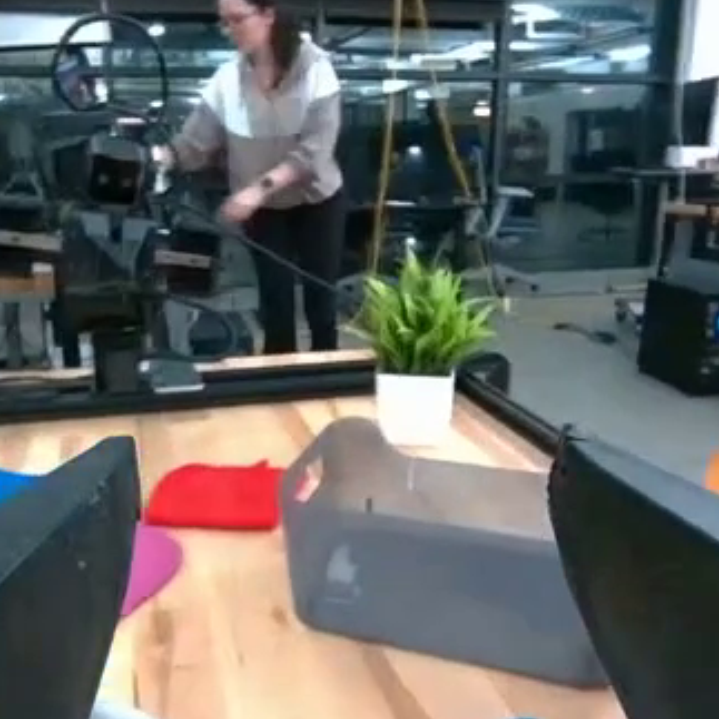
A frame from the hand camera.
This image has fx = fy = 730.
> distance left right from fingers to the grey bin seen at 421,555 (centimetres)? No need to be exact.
right: 6 centimetres
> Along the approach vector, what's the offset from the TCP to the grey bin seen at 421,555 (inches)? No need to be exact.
about 8 inches
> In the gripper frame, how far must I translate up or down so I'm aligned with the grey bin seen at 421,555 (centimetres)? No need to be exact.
down: 17 centimetres
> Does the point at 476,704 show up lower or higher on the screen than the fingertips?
lower
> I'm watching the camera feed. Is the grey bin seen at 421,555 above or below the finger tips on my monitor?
below
